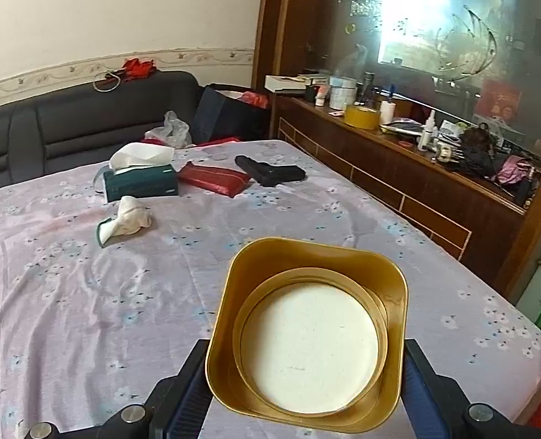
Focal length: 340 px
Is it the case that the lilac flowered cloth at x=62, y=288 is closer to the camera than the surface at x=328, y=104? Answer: Yes.
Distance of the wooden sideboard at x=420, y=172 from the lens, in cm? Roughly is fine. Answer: 78 cm.
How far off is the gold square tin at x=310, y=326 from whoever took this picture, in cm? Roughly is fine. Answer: 10 cm.
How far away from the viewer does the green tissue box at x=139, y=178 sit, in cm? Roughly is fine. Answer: 61 cm.
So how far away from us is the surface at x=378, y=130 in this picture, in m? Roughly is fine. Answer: 0.92 m.
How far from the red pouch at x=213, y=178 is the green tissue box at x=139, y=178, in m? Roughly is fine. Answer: 0.16 m.
